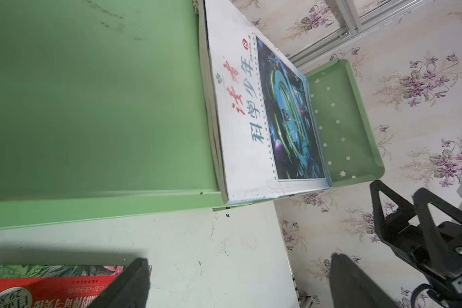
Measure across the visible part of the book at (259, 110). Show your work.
True span ≈ 19.3 cm
Endpoints: (239, 10), (277, 197)
Span in pixels = √((277 - 239)² + (197 - 10)²) = 191 px
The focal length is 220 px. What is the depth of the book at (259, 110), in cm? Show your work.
Distance from the camera = focal length · true span / span in pixels = 220 · 19.3 / 191 = 22.2 cm
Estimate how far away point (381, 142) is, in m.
0.660
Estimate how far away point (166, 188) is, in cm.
13.2
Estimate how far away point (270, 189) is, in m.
0.210
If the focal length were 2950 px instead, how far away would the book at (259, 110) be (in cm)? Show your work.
Distance from the camera = focal length · true span / span in pixels = 2950 · 19.3 / 191 = 298.1 cm
